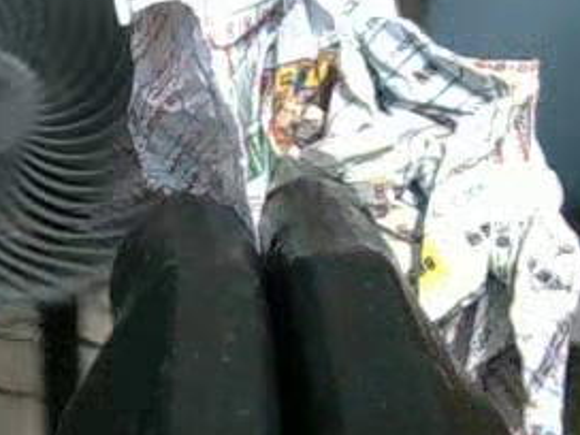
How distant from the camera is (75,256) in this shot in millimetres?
506

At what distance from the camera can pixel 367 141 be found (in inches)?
4.59

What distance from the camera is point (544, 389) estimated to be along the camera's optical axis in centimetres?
12.1

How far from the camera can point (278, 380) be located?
6.8 cm

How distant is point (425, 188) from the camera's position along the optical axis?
121 mm

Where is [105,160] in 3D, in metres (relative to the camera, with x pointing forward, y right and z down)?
(0.495, -0.107, -0.033)

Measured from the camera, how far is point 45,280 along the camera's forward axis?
510 mm

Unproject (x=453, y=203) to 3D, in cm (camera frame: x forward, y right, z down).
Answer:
(12.1, 2.2, -0.2)

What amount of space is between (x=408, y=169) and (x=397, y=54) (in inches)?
0.63

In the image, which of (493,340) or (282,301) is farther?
(493,340)

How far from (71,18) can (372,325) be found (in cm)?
43.6

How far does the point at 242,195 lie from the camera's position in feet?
0.336

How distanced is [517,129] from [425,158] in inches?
0.62

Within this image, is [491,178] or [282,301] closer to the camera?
[282,301]

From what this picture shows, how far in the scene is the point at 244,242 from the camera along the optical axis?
0.081 meters

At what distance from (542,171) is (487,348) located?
27 mm

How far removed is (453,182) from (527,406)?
0.031 meters

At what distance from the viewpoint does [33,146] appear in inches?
19.14

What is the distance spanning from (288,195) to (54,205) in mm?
424

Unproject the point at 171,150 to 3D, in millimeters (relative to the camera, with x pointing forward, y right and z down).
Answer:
(112, -16, -9)
